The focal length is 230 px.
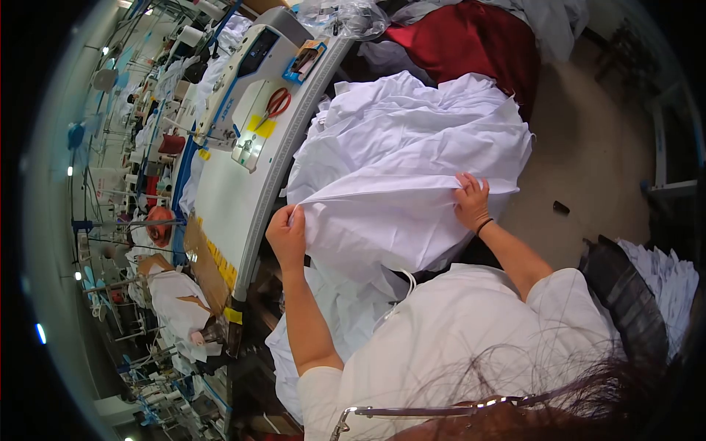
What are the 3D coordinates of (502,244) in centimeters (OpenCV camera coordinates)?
(27.2, 5.2, 40.3)

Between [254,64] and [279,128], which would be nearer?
[254,64]

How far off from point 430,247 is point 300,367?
394 millimetres

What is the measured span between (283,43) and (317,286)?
34.30 inches

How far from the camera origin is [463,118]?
52.0 centimetres

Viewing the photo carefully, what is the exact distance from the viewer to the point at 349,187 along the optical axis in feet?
1.373

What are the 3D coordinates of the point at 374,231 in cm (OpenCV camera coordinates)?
(1.1, 2.5, 43.7)

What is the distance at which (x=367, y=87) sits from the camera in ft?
1.936

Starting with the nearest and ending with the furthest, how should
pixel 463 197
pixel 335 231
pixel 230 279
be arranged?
pixel 335 231
pixel 463 197
pixel 230 279

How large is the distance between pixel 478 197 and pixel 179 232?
1635mm

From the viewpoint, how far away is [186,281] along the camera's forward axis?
0.875m

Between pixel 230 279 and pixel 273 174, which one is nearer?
pixel 273 174

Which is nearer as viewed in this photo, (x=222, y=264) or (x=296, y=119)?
(x=296, y=119)

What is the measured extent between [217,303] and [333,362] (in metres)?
0.830

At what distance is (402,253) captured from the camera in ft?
1.593

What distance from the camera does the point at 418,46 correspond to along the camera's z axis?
2.197 feet

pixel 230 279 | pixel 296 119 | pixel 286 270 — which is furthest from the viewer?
pixel 230 279

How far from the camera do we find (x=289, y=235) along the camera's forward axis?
13.51 inches

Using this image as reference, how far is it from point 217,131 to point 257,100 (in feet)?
0.857

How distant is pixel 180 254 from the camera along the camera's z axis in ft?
3.767

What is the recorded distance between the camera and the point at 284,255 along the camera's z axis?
0.346m

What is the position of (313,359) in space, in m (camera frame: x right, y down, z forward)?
(-0.099, 0.253, 0.340)

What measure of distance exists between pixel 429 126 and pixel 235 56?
631mm
